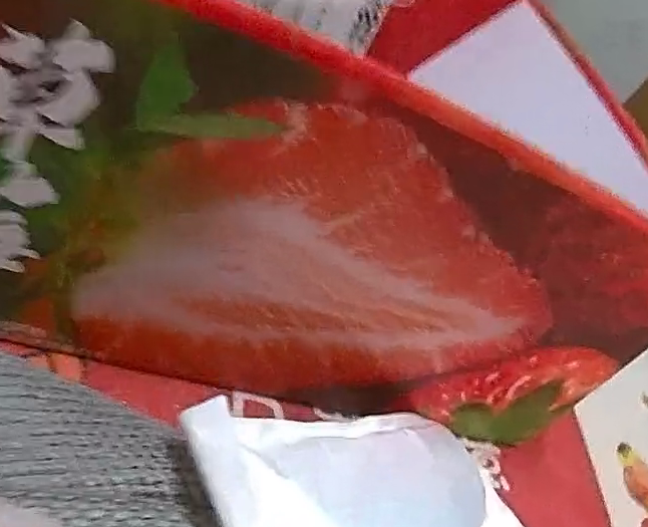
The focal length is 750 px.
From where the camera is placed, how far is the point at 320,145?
7.17 inches

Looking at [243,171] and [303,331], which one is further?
[303,331]

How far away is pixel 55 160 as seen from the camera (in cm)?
17.1

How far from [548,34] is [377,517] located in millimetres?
288

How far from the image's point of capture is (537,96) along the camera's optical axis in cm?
36.5

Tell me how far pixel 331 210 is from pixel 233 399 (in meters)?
0.088

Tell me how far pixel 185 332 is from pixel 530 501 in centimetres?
17.8

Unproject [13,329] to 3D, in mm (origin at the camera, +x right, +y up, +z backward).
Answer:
(-93, -18, -211)

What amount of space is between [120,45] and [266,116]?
3.8 centimetres

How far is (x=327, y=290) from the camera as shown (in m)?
0.222

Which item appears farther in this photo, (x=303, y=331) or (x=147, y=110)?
(x=303, y=331)

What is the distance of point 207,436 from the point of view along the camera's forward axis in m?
0.185

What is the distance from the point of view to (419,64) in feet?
1.401

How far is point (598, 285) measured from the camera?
0.785ft

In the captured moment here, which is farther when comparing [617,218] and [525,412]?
[525,412]

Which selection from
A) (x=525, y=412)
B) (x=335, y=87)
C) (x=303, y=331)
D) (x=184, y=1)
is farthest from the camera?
(x=525, y=412)

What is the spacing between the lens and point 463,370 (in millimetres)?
268

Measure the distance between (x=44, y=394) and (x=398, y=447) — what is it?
0.112m

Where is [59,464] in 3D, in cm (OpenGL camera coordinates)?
(-6.6, -4.9, -17.4)

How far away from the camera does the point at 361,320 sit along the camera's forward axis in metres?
0.235

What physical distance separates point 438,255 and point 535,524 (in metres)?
0.152

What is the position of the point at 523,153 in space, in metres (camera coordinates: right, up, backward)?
(0.052, 0.030, -0.193)

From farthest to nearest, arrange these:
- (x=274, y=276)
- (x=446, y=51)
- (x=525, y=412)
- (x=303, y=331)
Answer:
(x=446, y=51) > (x=525, y=412) > (x=303, y=331) > (x=274, y=276)
